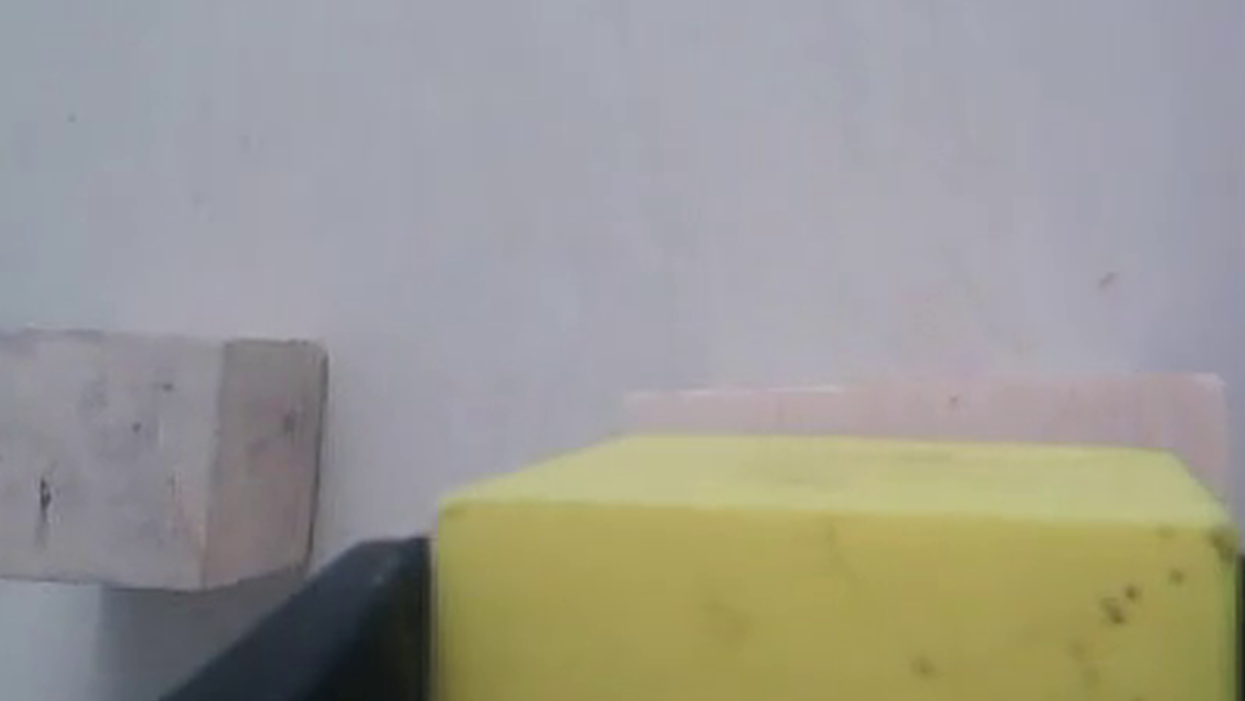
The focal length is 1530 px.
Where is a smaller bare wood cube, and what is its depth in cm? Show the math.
Position in the image: (145, 461)
Endpoints: (145, 588), (159, 338)
Size in pixels = √((159 − 145)² + (588 − 338)²) = 250 px
Real size ≈ 3.9 cm
Depth = focal length × real size / size in pixels = 1530 × 3.9 / 250 = 23.9 cm
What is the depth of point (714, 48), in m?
0.284
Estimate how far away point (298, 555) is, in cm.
27.6
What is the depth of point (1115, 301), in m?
0.276
